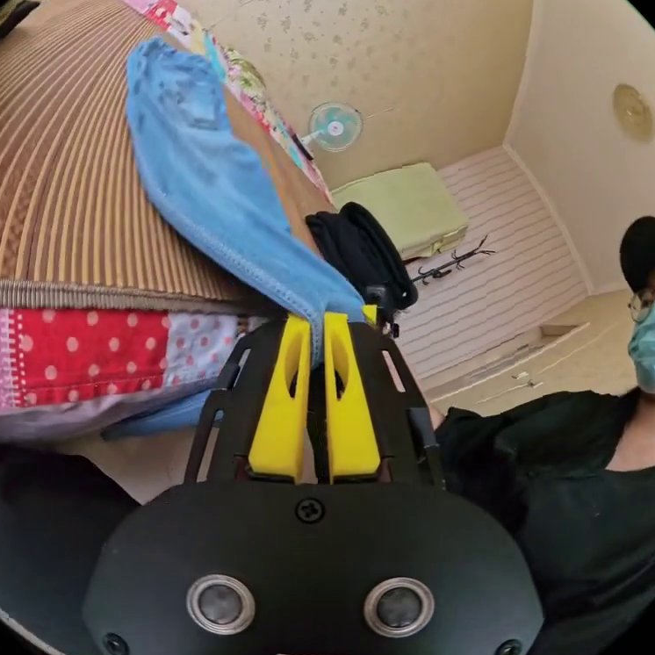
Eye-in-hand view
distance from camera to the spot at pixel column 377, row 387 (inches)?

Estimated at 3.3 in.

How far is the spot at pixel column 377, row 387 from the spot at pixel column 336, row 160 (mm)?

The distance is about 2339 mm.

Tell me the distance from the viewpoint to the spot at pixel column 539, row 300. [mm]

About 2193 mm from the camera.

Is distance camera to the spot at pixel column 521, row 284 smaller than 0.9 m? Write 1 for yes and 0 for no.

0

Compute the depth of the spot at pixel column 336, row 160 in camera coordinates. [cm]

It's 188.9 cm away.

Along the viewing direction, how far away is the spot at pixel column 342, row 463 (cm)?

Depth: 6.4 cm.

